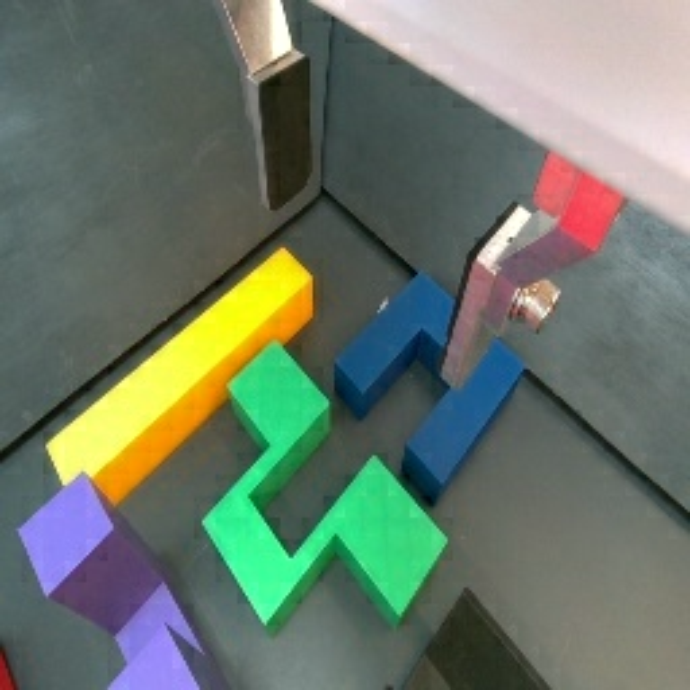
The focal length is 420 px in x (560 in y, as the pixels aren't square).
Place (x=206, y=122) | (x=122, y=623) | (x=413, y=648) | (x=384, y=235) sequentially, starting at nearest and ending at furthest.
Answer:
(x=122, y=623) < (x=413, y=648) < (x=206, y=122) < (x=384, y=235)

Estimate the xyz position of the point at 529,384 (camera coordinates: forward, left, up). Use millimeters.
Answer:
(334, -153, -22)

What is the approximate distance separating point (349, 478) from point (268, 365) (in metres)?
0.08

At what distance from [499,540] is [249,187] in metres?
0.30

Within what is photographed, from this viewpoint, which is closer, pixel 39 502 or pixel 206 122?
pixel 39 502

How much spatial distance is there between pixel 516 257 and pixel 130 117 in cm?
33.3

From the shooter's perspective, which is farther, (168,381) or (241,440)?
(241,440)

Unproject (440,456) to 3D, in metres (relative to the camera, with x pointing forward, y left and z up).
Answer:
(0.273, -0.067, -0.053)

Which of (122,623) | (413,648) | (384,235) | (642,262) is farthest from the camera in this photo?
(384,235)

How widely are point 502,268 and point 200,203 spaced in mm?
317

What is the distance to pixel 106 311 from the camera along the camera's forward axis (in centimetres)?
33.1

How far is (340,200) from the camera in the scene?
426mm

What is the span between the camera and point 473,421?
0.28 m

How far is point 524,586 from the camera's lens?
0.870 ft

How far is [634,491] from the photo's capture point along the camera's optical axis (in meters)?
0.29

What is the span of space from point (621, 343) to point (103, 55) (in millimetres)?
406

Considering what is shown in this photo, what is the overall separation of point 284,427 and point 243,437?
0.150 feet

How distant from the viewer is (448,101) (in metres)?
0.34

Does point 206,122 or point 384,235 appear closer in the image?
point 206,122

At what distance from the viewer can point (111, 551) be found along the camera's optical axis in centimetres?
18.8

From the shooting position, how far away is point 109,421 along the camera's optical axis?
0.908 ft

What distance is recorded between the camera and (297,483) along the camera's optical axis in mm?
296

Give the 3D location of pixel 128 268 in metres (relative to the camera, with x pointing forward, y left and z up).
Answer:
(0.338, 0.168, 0.048)
